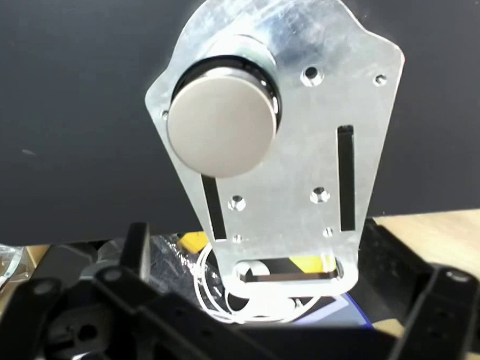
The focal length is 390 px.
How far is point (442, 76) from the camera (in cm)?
29.0
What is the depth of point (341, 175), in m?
0.323
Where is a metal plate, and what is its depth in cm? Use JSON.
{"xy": [311, 32], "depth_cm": 27.2}
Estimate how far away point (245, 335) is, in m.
0.089
